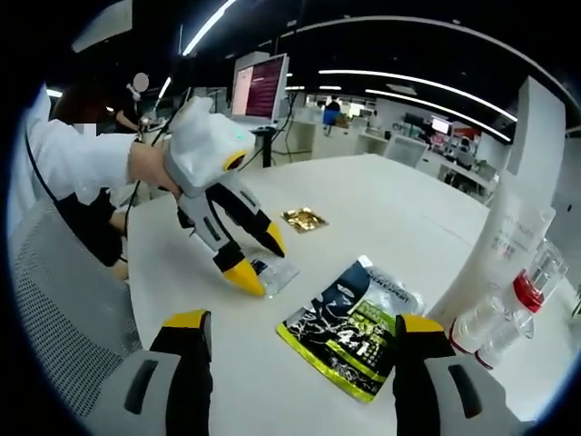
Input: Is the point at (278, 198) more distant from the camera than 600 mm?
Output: No.
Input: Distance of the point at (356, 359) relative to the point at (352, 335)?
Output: ~27 mm.
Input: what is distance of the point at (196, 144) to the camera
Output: ~133 mm.
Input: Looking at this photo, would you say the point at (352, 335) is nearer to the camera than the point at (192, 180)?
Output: No.
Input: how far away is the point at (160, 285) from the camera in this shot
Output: ~189 mm.
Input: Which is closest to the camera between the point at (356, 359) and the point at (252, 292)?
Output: The point at (356, 359).
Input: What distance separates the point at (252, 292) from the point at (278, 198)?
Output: ~253 mm.
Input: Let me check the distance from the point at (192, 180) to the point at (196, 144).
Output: ~31 mm.
